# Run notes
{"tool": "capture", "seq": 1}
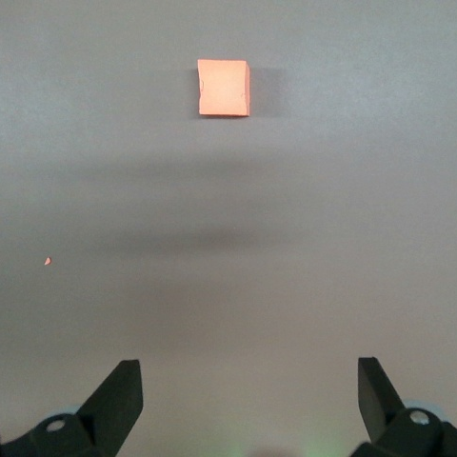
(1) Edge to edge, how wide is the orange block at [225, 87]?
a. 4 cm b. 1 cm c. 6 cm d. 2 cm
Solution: c. 6 cm
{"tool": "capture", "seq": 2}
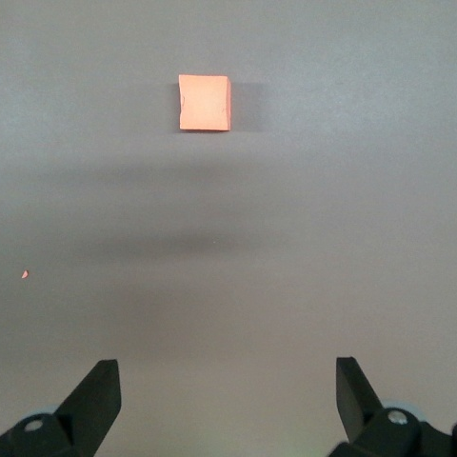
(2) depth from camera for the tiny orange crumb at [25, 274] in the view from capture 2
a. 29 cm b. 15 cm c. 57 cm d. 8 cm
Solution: c. 57 cm
